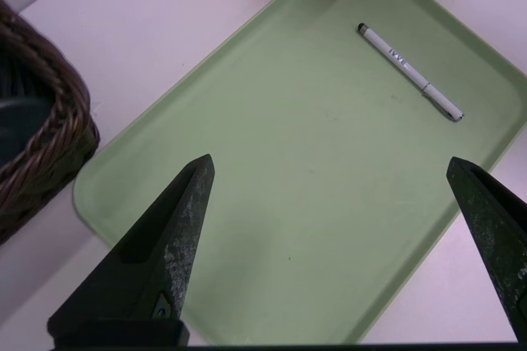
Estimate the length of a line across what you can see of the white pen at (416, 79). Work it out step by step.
Physical size ~ 13.8 cm
Opposite edges: (358, 25), (460, 119)
Apparent size = sqrt((460 - 358)**2 + (119 - 25)**2) = 139 px
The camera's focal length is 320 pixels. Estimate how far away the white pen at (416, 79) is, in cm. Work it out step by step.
Depth = focal length * physical size / apparent size = 320 * 13.8 / 139 = 31.8 cm
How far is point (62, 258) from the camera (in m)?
0.261
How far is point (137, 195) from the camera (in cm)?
27.3
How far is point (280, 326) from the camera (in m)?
0.261
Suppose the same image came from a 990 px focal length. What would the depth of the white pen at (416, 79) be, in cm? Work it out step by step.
Depth = focal length * physical size / apparent size = 990 * 13.8 / 139 = 98.3 cm
